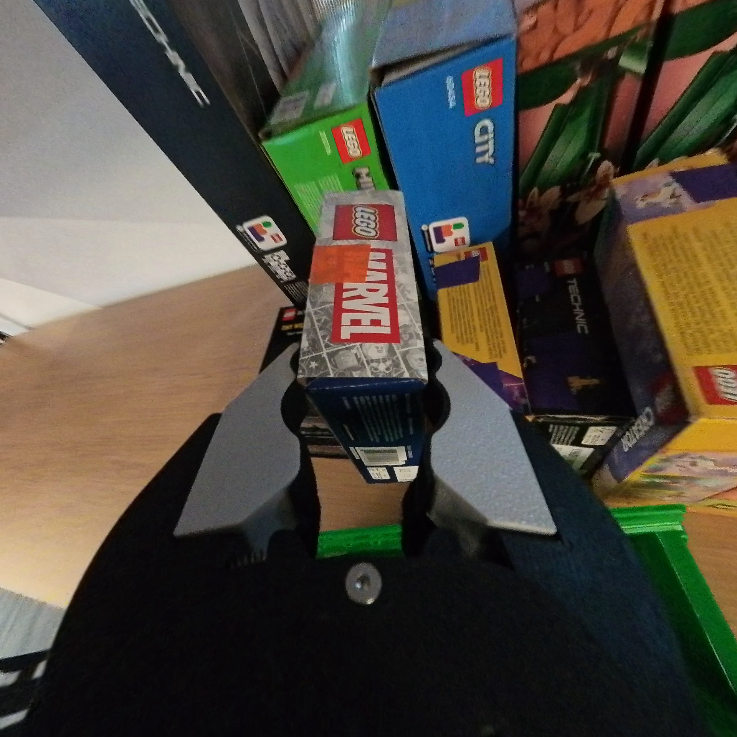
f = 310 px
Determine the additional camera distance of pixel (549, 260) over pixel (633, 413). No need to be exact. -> about 6 cm
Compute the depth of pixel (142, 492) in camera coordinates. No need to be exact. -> about 7 cm
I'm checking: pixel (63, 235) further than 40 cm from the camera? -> yep
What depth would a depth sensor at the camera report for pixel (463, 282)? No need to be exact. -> about 22 cm
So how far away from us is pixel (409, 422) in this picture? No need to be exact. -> about 13 cm
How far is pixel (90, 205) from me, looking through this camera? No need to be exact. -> about 60 cm
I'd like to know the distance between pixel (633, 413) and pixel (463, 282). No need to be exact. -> about 12 cm
